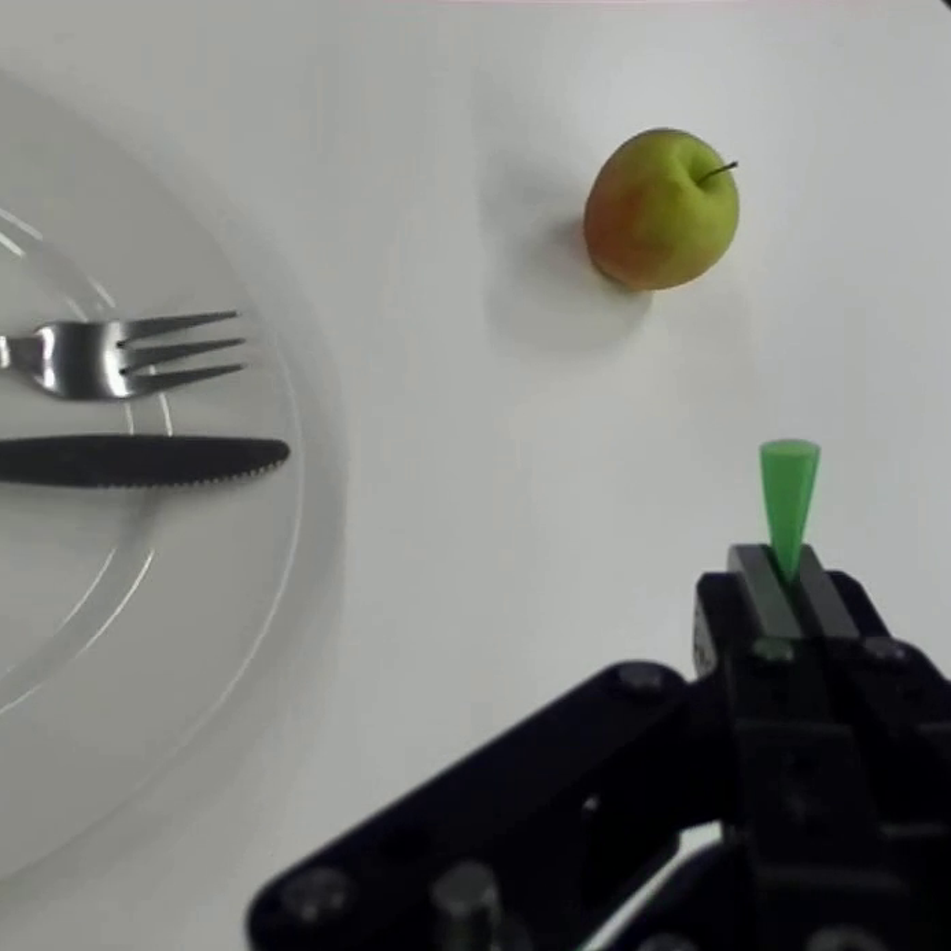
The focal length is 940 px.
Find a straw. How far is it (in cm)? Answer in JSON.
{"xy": [788, 486], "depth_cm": 15.5}
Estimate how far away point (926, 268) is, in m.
0.629
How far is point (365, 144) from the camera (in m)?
0.399
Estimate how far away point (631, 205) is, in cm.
40.7
